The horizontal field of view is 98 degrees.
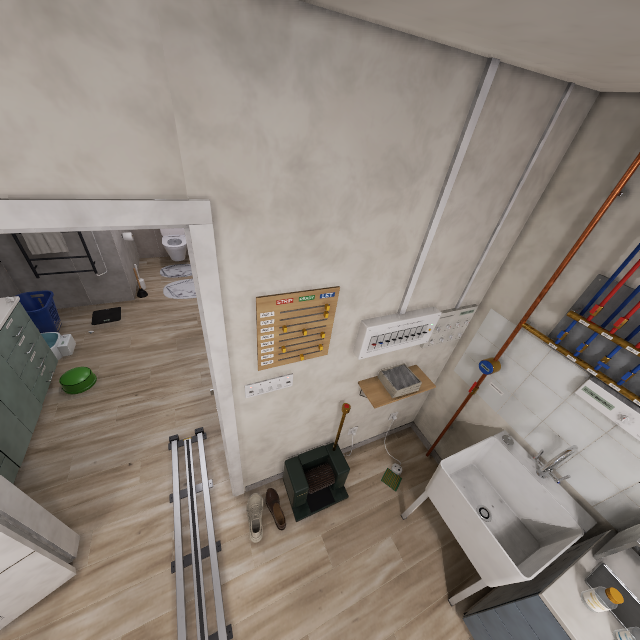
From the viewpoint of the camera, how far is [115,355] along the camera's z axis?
302.2 centimetres

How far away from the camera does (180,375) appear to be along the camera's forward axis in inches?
114.75

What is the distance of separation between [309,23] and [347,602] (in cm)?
270.1

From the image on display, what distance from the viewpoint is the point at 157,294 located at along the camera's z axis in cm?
398.3

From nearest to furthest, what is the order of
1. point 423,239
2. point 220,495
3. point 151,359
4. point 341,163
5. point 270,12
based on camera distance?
point 270,12 < point 341,163 < point 423,239 < point 220,495 < point 151,359

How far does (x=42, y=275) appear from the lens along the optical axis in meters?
3.224

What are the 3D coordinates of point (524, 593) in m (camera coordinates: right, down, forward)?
(0.970, 1.297, 1.312)

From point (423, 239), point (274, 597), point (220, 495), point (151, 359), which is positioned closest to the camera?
point (423, 239)

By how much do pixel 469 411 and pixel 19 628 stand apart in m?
2.972

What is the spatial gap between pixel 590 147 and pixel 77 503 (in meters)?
3.656

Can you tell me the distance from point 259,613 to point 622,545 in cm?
187.5

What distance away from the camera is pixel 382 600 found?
5.713 feet

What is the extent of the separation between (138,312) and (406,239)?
3657 millimetres

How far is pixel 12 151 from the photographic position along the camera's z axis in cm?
61.9

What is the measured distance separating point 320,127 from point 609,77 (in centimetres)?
101.4

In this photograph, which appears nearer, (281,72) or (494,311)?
(281,72)

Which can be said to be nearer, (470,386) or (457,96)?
(457,96)

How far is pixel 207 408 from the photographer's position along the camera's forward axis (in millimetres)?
2649

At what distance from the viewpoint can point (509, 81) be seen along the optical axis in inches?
39.27

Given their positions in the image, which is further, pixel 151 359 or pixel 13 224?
pixel 151 359

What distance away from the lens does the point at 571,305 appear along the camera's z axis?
55.49 inches

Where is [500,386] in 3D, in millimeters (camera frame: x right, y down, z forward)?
(1191, 439, 1827)

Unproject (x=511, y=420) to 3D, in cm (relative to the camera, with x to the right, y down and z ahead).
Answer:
(124.3, 65.2, 179.6)
